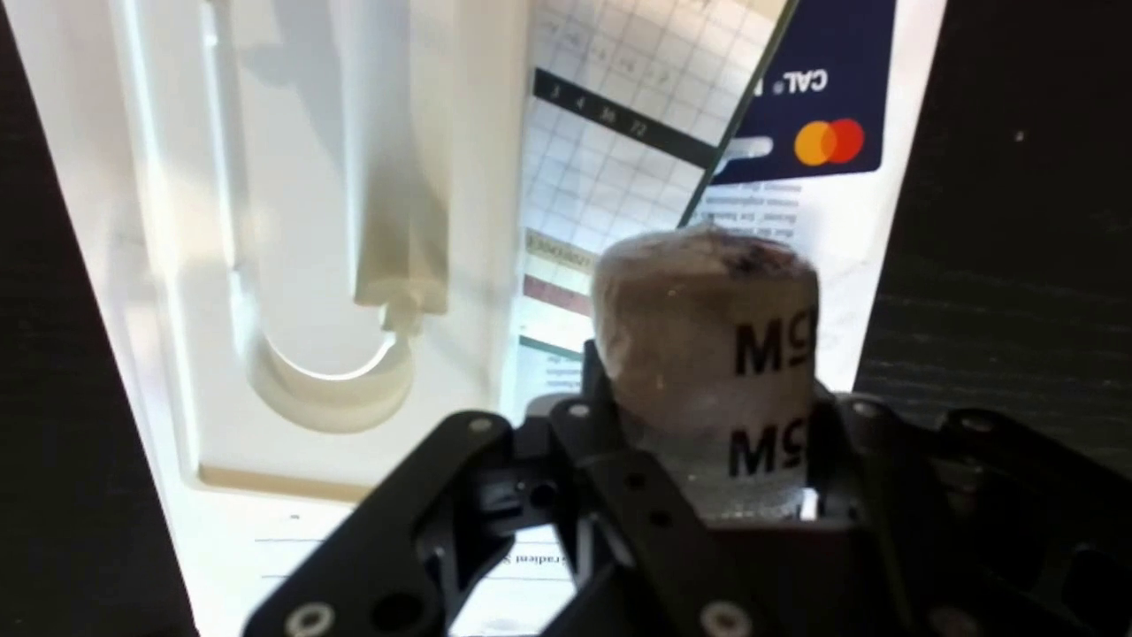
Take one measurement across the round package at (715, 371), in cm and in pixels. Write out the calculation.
Actual size ~ 4.4 cm
Edges: (605, 371), (814, 371)
Apparent size = 814 - 605 = 209 px
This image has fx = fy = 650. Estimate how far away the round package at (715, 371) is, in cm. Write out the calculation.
Depth = focal length * actual size / apparent size = 650 * 4.4 / 209 = 13.7 cm
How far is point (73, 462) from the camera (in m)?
0.211
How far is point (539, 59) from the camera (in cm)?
15.8
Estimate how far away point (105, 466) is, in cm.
21.2
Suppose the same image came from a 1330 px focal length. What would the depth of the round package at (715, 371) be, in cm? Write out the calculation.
Depth = focal length * actual size / apparent size = 1330 * 4.4 / 209 = 28.0 cm
